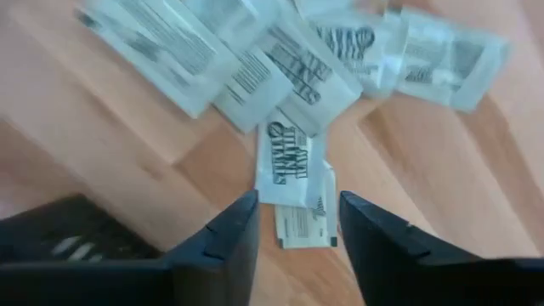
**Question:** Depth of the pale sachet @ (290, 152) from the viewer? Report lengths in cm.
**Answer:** 14.3cm.

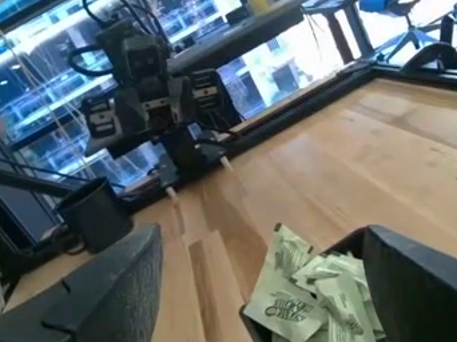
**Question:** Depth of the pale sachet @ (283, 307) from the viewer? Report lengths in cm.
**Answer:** 28.9cm.

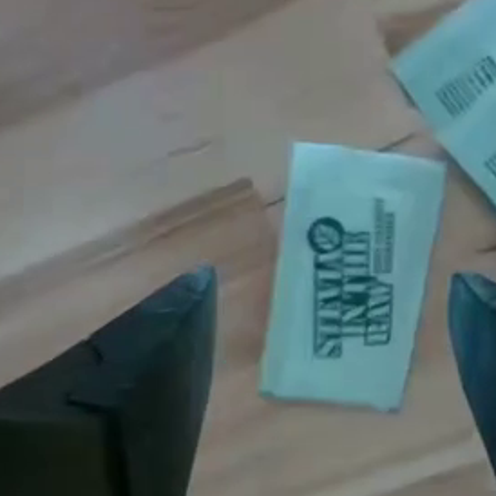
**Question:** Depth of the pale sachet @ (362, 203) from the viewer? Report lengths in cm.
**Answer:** 13.4cm.

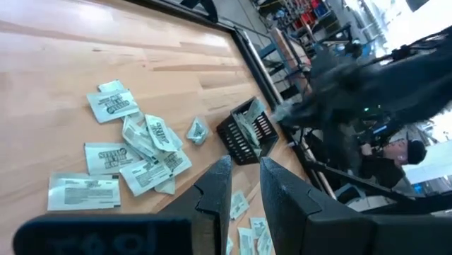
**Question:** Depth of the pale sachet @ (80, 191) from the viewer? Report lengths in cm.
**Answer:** 21.4cm.

